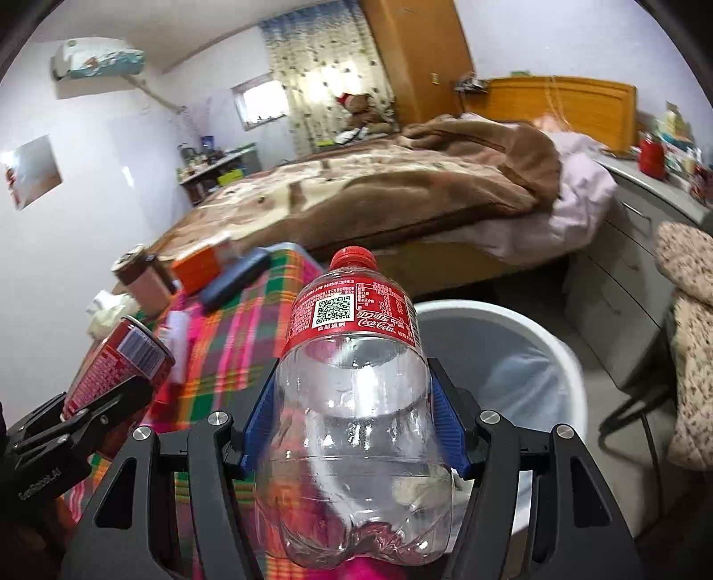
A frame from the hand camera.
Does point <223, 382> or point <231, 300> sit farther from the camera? point <231, 300>
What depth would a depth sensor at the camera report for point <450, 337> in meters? 0.288 m
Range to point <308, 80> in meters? 1.980 m
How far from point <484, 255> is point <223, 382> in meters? 0.622 m
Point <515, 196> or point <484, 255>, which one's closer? point <515, 196>
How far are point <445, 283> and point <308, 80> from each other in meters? 2.463 m
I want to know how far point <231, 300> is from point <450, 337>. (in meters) 0.323 m
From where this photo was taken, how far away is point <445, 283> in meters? 0.683 m
